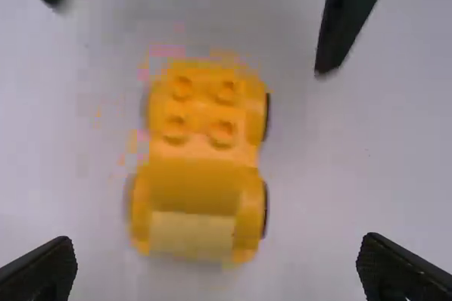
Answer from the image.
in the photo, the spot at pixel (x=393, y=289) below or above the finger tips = below
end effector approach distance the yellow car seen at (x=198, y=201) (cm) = 1.5
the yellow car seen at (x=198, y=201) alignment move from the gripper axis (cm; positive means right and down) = -0.7, -0.8
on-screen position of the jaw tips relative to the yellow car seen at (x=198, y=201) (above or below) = below
